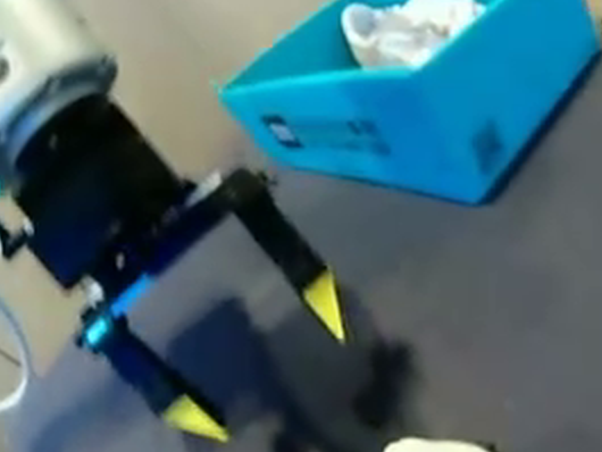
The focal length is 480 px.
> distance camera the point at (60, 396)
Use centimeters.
Measured from the camera, the point at (60, 396) is 65.4 cm away.
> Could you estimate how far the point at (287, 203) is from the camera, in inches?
The point at (287, 203) appears at a camera distance of 23.6 in.
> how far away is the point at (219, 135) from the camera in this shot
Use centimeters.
Along the camera's viewing axis, the point at (219, 135) is 192.6 cm out.
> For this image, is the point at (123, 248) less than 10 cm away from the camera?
no
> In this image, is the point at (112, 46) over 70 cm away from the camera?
yes
